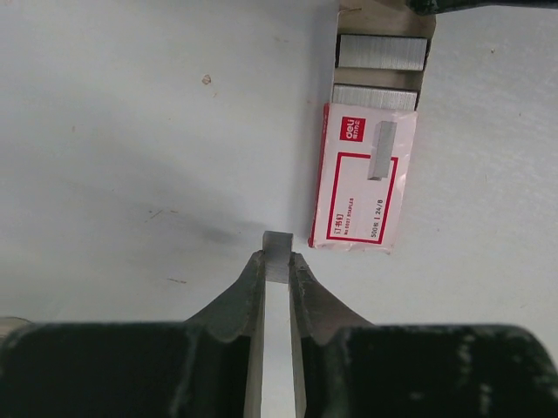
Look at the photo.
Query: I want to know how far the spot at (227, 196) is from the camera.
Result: It's 7 inches away.
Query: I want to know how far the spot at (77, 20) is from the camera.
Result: It's 6 inches away.
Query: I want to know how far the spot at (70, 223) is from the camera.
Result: It's 7 inches away.
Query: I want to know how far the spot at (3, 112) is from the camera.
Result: It's 6 inches away.
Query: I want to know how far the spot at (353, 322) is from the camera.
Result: It's 3 inches away.
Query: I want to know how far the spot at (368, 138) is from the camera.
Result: It's 6 inches away.
